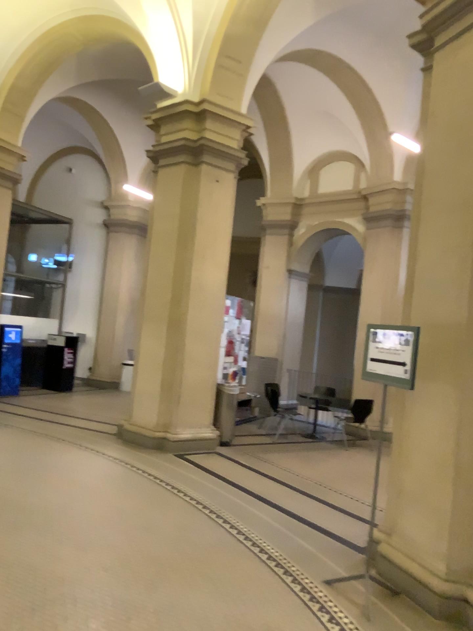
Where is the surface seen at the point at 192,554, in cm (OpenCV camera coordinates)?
(-33, 175, 380)

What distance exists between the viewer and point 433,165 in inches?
150

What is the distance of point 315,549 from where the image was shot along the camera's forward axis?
408cm

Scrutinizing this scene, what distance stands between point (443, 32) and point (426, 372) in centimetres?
250

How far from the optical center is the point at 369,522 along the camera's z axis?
4.68 m

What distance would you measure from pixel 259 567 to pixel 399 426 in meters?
1.49

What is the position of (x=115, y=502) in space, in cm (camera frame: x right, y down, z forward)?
(-108, 168, 466)

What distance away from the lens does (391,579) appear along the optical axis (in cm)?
360

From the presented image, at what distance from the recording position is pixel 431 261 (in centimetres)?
380

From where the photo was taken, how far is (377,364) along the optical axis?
11.4 ft

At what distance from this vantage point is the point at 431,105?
12.6ft

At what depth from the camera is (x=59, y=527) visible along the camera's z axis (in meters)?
4.01

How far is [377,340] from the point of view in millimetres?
3506

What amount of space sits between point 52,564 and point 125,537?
0.66 meters

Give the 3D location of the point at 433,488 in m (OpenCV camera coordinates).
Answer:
(1.31, 1.17, 3.50)
